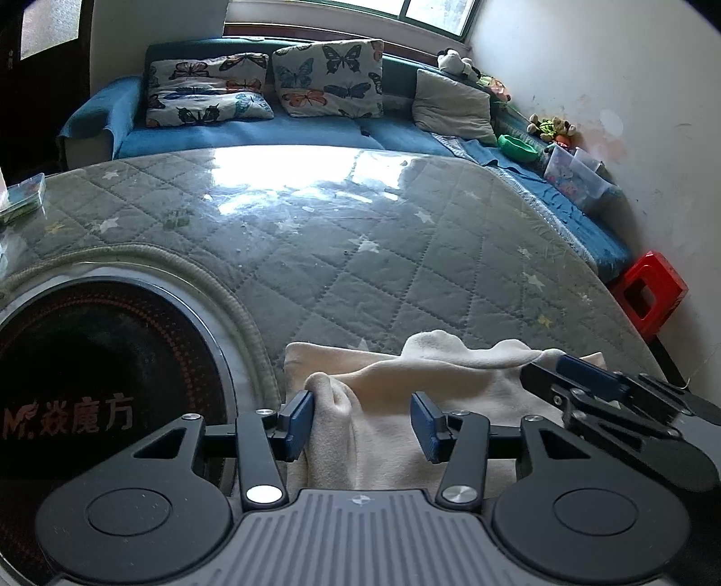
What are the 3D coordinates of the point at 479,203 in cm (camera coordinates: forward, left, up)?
(42.3, -16.0, 15.5)

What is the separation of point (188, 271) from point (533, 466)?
0.817ft

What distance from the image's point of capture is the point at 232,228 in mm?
270

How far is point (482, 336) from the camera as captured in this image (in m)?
0.258

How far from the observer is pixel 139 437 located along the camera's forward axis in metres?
0.148

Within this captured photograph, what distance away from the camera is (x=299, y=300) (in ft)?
0.780

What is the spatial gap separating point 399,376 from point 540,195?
66.53 inches

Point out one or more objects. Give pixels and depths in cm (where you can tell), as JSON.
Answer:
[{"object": "round black cooktop", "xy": [90, 383], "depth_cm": 15.5}, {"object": "cream garment", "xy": [433, 388]}, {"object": "table", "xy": [361, 253], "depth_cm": 28.8}]

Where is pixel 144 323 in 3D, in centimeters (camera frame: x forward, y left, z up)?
(19.3, 14.9, -0.5)

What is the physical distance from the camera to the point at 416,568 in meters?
0.041

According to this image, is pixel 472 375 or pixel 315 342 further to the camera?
pixel 315 342

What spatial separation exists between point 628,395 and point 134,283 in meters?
0.358

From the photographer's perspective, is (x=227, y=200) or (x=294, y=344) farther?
(x=227, y=200)

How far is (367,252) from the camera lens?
291mm

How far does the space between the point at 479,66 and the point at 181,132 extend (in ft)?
8.398

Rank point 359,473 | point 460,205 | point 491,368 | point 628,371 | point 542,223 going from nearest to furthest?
point 359,473 < point 491,368 < point 628,371 < point 460,205 < point 542,223

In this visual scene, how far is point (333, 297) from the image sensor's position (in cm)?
24.7

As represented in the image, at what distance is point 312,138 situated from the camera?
1233mm
